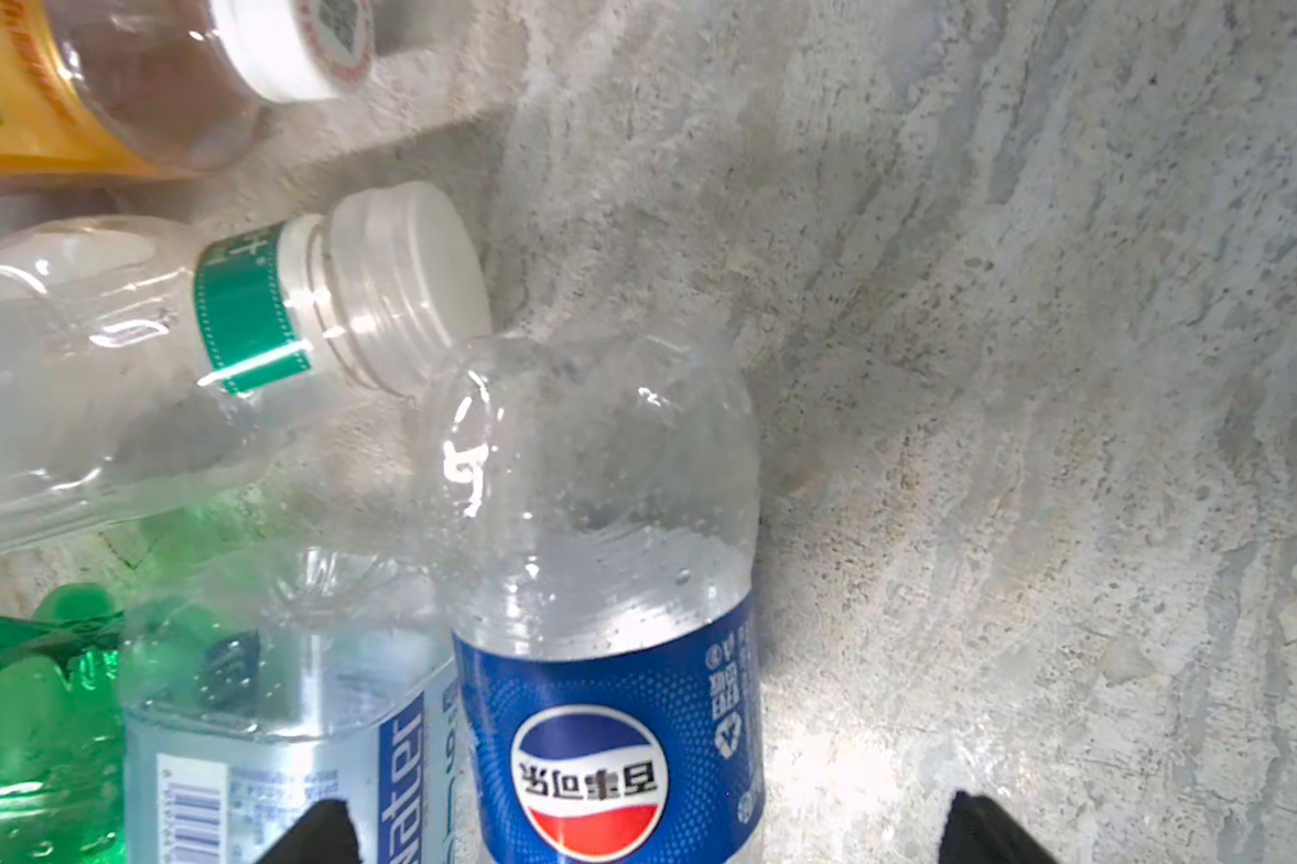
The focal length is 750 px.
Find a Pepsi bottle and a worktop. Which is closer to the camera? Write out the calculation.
Pepsi bottle: pixel (594, 567), depth ≈ 12.0 cm
Worktop: pixel (1162, 337), depth ≈ 14.9 cm
Depths: 12.0 < 14.9
Answer: Pepsi bottle
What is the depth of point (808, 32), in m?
0.160
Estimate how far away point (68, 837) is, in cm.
15.4
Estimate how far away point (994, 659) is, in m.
0.160
